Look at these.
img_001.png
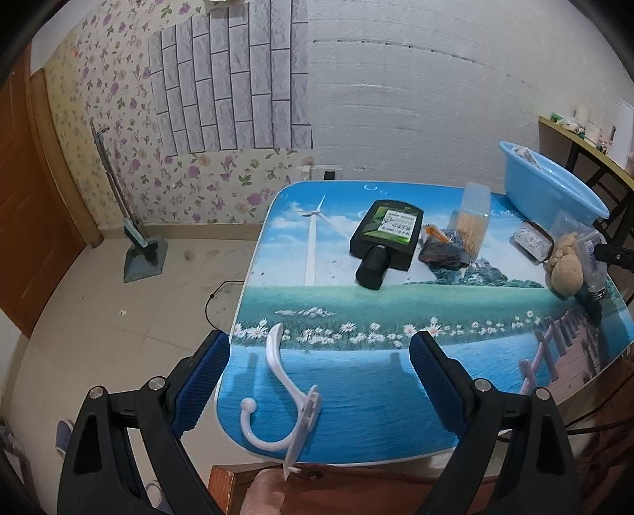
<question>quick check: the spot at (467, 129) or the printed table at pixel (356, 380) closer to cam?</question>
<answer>Should be the printed table at pixel (356, 380).</answer>
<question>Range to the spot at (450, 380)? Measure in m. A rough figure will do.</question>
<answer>That's 0.07 metres.</answer>
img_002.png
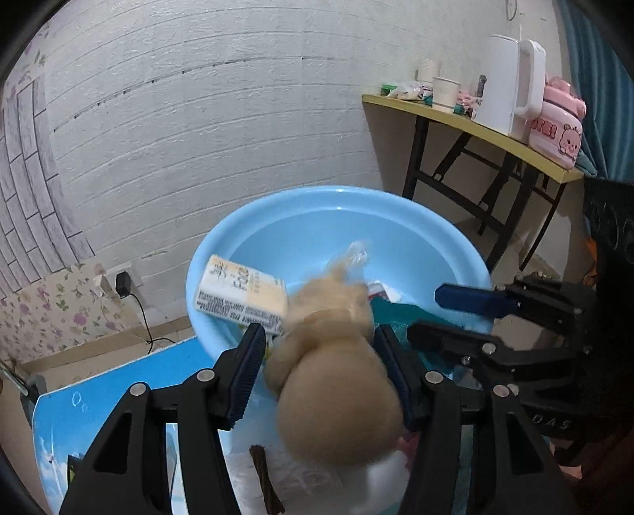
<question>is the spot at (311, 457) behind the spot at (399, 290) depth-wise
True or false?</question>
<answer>false</answer>
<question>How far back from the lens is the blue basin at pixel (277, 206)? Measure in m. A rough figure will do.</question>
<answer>It's 0.27 metres away.</answer>
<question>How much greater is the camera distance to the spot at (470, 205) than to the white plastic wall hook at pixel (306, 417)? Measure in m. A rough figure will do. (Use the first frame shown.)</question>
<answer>Something like 0.07 metres.</answer>
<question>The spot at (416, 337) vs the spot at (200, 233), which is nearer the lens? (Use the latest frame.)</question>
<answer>It's the spot at (416, 337).</answer>
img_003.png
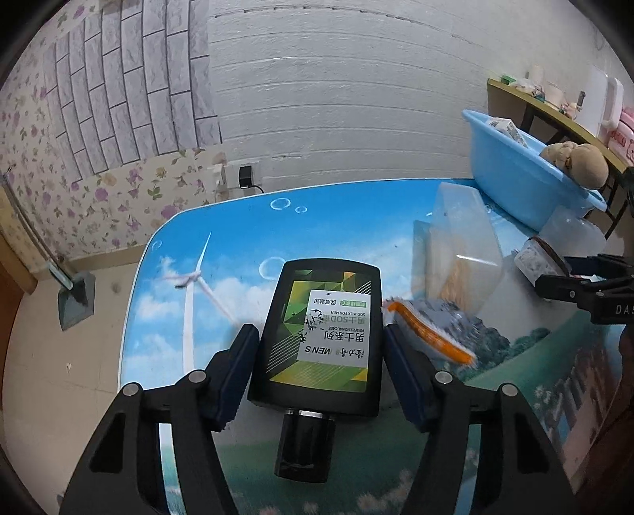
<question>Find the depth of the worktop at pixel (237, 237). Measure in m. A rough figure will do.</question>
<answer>0.20 metres.</answer>
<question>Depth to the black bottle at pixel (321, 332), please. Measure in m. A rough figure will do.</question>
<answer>The depth is 0.11 metres.</answer>
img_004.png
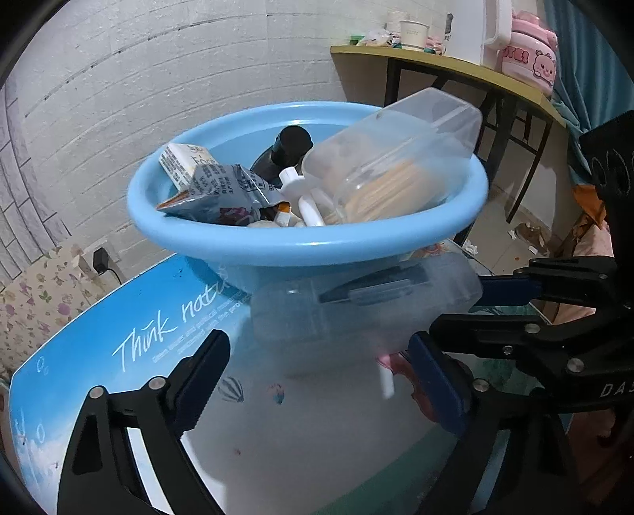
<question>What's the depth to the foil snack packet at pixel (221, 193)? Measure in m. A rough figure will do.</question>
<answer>Its depth is about 0.09 metres.</answer>
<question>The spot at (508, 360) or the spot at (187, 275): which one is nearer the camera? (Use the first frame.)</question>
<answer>I'd say the spot at (508, 360).</answer>
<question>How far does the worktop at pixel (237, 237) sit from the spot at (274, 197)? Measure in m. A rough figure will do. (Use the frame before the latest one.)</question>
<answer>Around 0.06 metres, point to point.</answer>
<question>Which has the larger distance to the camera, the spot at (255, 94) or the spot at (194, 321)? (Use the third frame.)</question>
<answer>My answer is the spot at (255, 94).</answer>
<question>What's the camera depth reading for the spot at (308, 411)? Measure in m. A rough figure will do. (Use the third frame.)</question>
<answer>Roughly 0.09 metres from the viewpoint.</answer>
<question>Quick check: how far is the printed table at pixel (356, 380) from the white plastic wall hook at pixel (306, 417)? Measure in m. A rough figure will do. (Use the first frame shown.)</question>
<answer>Roughly 0.04 metres in a straight line.</answer>
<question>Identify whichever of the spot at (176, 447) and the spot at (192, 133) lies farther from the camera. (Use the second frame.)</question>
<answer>That's the spot at (192, 133).</answer>
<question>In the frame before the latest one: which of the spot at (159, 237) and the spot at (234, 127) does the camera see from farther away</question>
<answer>That's the spot at (234, 127).</answer>
